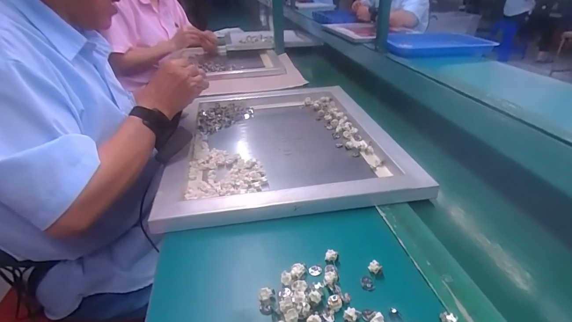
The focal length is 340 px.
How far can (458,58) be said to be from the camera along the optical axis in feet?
4.472

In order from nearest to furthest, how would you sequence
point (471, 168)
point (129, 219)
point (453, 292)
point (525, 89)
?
point (453, 292), point (471, 168), point (129, 219), point (525, 89)

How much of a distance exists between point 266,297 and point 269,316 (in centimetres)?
2.0

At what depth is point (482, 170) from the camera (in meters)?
0.548

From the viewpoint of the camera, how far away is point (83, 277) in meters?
0.583

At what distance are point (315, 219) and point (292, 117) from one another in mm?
418

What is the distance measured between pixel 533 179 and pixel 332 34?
5.039ft

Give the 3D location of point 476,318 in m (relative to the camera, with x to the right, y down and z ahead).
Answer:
(0.191, 0.158, 0.341)

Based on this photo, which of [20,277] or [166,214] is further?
[20,277]

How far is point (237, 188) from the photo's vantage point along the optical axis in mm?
551

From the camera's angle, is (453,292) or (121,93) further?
(121,93)

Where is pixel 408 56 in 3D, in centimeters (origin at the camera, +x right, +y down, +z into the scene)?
(47.7, -40.7, 132.1)

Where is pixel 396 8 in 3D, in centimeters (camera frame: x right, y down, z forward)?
(64.5, -89.2, 198.6)

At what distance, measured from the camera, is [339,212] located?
0.495 metres

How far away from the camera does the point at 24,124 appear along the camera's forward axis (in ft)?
1.357

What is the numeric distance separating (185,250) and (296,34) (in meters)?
1.446

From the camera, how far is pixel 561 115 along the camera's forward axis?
1315 mm

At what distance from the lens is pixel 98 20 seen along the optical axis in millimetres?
568

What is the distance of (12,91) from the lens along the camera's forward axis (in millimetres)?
402

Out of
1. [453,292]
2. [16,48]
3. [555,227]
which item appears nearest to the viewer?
[453,292]

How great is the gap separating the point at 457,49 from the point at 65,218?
4.646ft

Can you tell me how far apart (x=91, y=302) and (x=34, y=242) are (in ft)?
0.507

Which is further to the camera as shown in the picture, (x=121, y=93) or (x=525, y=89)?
(x=525, y=89)
